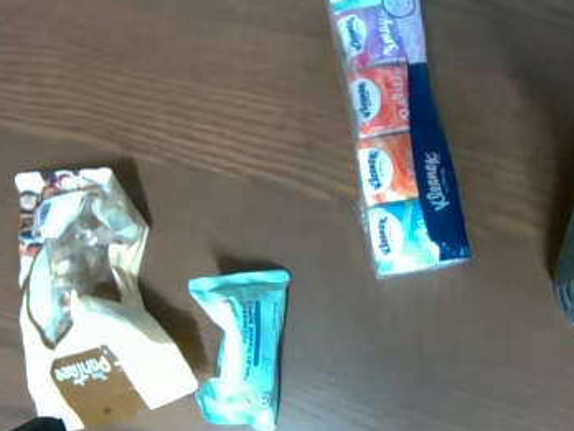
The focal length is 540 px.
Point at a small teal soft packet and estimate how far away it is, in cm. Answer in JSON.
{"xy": [239, 299], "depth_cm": 41.5}
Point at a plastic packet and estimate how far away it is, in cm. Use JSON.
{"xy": [108, 369], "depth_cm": 41.9}
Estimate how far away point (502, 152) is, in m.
0.465
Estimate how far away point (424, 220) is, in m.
0.401
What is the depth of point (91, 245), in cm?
44.4
